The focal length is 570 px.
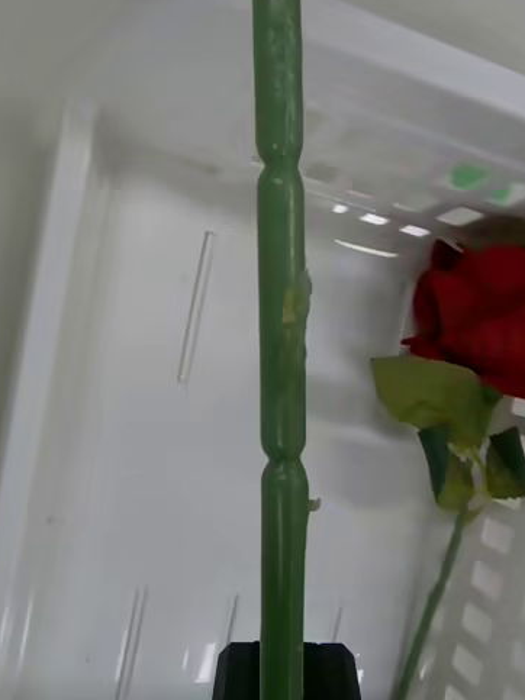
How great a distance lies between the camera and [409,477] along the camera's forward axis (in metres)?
0.31

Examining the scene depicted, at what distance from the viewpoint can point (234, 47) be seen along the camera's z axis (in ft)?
0.62

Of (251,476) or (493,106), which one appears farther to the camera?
(251,476)

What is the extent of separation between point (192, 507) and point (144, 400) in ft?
0.20

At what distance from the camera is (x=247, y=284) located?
284 millimetres

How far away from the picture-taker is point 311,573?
301 mm

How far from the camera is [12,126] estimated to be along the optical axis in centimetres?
25.9

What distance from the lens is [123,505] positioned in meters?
0.28

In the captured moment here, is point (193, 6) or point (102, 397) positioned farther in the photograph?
point (102, 397)

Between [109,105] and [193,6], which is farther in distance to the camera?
[109,105]

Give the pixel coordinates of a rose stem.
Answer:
(279, 345)

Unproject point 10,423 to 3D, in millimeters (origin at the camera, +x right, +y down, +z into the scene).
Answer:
(-103, 30, 233)

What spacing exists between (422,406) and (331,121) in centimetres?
12.9

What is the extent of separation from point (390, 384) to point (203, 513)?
11.4 cm

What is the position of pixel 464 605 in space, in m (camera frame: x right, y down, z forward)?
(0.115, 0.145, 0.313)

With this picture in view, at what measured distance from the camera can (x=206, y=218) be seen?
278 mm

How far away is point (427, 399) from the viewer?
25.9cm

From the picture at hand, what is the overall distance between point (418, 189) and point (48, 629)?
0.27 metres
